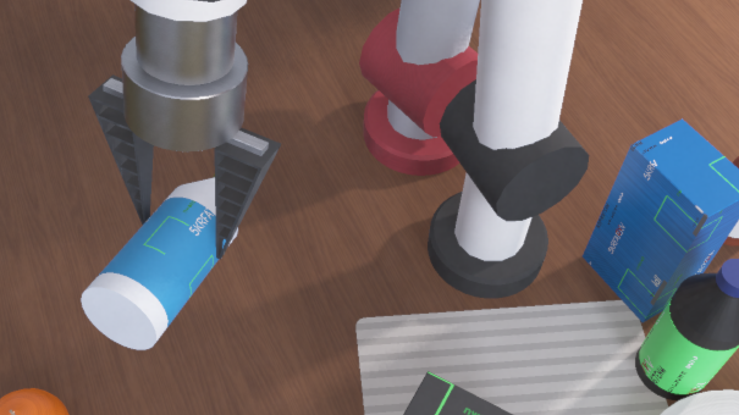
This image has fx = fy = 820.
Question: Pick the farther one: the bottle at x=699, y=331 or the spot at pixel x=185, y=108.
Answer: bottle at x=699, y=331

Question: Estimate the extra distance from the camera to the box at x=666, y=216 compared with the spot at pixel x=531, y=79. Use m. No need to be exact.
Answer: 0.11

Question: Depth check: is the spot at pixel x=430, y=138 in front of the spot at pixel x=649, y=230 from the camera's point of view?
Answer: no

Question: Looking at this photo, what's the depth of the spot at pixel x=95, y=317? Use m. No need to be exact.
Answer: 0.59

